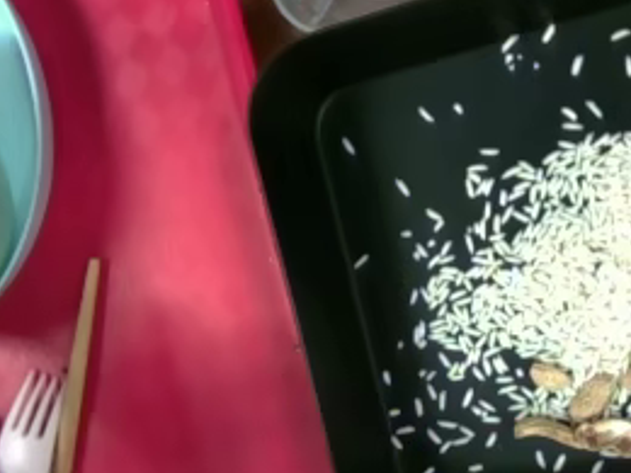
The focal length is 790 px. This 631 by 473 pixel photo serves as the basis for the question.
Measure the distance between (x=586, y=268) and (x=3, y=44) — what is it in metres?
0.230

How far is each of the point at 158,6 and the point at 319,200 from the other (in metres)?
0.095

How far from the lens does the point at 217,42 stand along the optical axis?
0.972 ft

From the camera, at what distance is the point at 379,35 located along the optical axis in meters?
0.254

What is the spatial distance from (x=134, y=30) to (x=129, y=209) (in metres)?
0.067

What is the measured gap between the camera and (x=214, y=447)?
12.03 inches

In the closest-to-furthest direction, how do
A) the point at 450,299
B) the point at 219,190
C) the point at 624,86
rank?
1. the point at 624,86
2. the point at 450,299
3. the point at 219,190

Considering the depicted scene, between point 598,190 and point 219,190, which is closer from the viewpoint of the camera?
point 598,190

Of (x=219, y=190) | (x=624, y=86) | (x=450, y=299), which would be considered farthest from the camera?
(x=219, y=190)

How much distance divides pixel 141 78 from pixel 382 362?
0.455ft

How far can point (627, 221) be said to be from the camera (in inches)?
9.91

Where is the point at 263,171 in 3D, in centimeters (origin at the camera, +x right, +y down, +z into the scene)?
(-1.6, -2.0, 25.3)

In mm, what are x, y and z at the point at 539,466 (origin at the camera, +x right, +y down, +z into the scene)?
(80, 82, 267)

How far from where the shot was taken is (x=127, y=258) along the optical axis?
0.313 m

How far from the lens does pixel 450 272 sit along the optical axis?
0.899 ft

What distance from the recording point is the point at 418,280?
0.278 meters

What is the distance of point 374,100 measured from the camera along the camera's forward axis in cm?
27.9

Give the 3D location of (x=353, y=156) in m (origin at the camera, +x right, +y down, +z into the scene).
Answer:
(0.014, -0.028, 0.283)

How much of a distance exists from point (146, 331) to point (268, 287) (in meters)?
0.054

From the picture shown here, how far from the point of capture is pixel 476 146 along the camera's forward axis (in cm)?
26.9

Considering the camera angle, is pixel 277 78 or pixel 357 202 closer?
pixel 277 78

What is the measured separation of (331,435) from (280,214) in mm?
74
